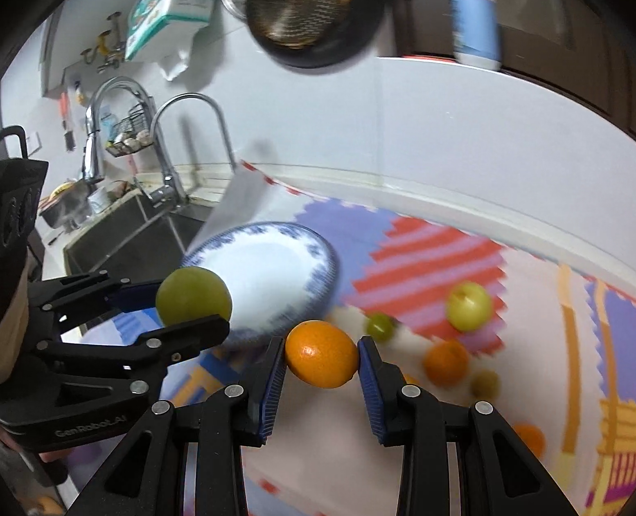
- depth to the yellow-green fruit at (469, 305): 7.7 in.
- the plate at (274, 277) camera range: 12.0 in.
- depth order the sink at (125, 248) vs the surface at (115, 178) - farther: The surface at (115, 178).
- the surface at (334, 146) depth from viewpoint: 15.0 in.
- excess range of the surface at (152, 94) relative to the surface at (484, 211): 8.4 in.
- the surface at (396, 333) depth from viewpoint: 9.0 in.
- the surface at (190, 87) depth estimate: 17.3 in.
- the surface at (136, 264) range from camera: 16.4 in.
